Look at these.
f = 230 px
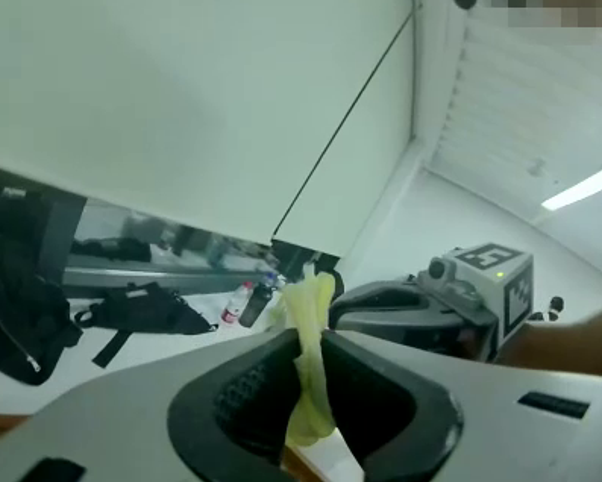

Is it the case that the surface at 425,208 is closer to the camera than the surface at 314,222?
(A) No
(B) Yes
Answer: (A) No
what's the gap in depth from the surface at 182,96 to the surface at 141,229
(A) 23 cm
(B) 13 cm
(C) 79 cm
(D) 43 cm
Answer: (C) 79 cm
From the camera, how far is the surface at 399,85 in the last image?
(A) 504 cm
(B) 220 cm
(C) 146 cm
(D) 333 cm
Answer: (C) 146 cm
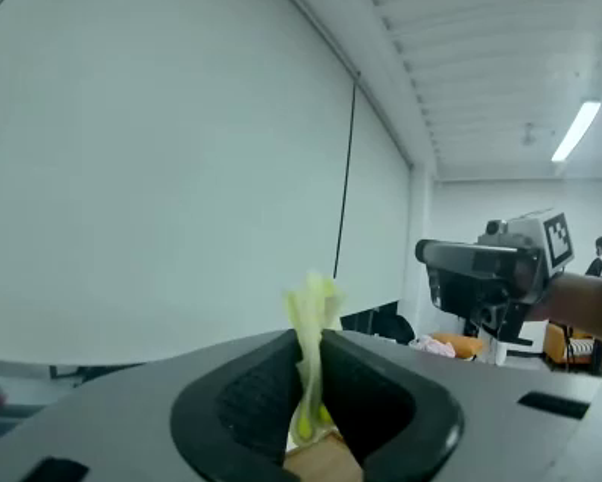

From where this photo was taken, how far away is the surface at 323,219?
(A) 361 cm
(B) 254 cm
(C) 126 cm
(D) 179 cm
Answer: (C) 126 cm
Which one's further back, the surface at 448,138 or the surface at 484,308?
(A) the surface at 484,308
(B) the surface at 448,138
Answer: (B) the surface at 448,138
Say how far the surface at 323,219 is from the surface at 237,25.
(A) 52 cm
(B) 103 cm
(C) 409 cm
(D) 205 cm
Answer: (B) 103 cm
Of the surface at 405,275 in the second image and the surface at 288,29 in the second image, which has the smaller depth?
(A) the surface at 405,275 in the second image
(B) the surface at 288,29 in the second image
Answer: (B) the surface at 288,29 in the second image
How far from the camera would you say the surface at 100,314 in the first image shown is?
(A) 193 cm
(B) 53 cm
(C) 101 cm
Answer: (B) 53 cm
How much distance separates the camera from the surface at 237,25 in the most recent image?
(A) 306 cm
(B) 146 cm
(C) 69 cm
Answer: (C) 69 cm
